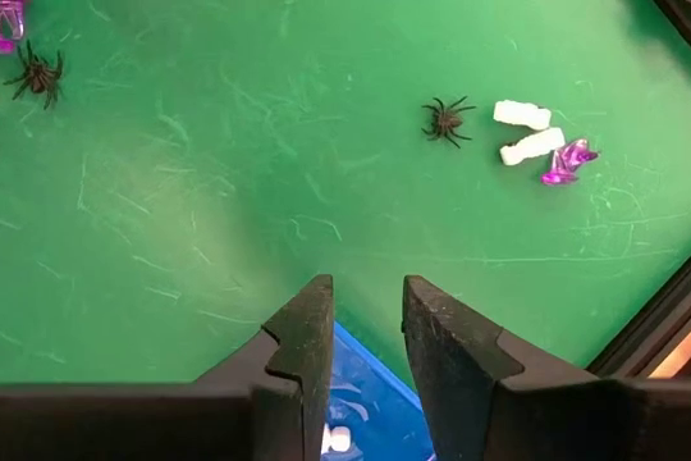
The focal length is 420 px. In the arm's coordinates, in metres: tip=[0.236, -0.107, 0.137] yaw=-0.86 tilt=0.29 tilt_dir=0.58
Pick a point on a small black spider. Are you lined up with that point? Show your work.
Small black spider: at (447, 121)
Going straight down, the gripper lands at: (347, 241)
Offset right in the picture: about 0.061 m
Offset up in the picture: about 0.072 m
Picture right, in the arm's axes = (cos(yaw), sin(yaw)) = (cos(-0.86), sin(-0.86)) = (0.652, -0.758)
Picture up, in the arm's axes = (-sin(yaw), cos(yaw)) = (0.758, 0.652)
Move = offset right * picture right + offset up * picture up = 0.061 * (0.652, -0.758) + 0.072 * (0.758, 0.652) = (0.094, 0.001) m
New position = tip + move = (0.236, -0.107) + (0.094, 0.001) = (0.330, -0.106) m
Distance to move = sqrt(0.094^2 + 0.001^2) = 0.094 m
Lined up (within 0.02 m)? 0.094 >= 0.02, so no
